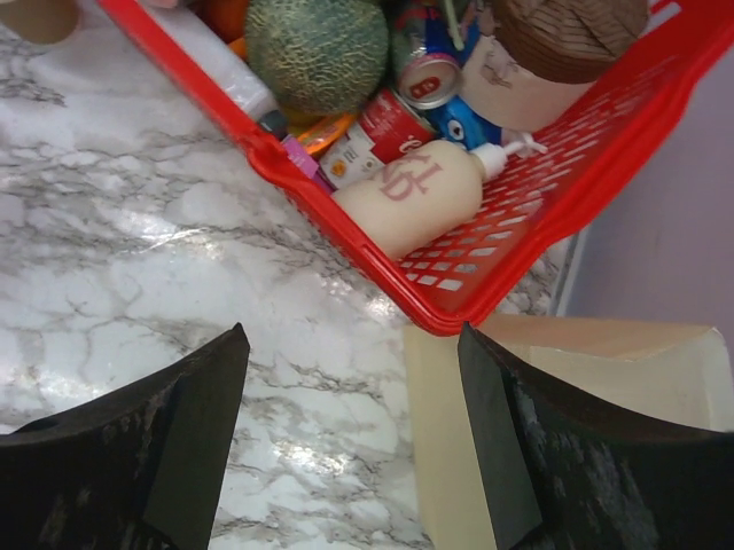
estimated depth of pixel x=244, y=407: 0.455 m.
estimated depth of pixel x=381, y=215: 0.356 m.
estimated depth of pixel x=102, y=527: 0.070 m.
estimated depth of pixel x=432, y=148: 0.380 m.
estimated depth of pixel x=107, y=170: 0.448 m.
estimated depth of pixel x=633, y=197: 0.518 m.
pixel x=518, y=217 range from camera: 0.310 m.
